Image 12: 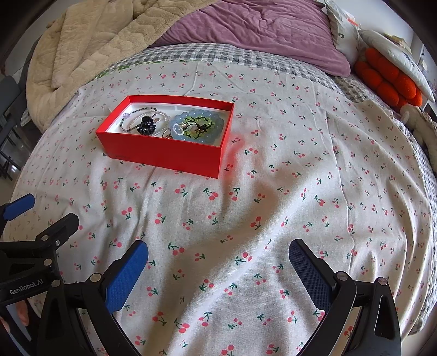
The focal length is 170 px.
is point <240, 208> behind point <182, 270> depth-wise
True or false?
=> true
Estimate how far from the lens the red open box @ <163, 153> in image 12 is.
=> about 189 millimeters
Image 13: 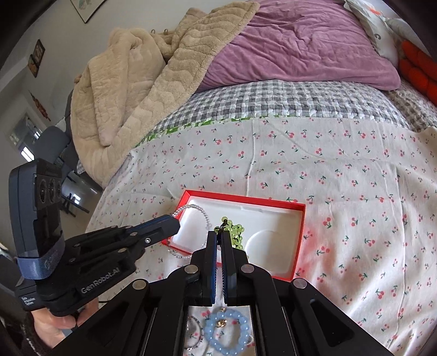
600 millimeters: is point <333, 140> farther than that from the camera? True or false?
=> false
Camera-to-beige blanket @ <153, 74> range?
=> about 634 millimeters
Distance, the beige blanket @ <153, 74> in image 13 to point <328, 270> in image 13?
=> about 950 millimeters
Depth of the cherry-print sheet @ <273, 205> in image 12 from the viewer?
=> about 175 millimeters
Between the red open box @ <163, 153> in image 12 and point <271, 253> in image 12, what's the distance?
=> about 168 millimeters
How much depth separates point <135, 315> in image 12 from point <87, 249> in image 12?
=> about 30 millimeters
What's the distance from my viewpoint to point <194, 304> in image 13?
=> about 66 millimeters
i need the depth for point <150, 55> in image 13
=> about 565 millimeters
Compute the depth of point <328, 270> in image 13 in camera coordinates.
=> about 168 millimeters
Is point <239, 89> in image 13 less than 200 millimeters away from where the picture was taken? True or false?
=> false
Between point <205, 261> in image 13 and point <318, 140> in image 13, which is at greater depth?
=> point <318, 140> in image 13
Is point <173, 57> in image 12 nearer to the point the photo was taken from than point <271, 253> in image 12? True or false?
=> false
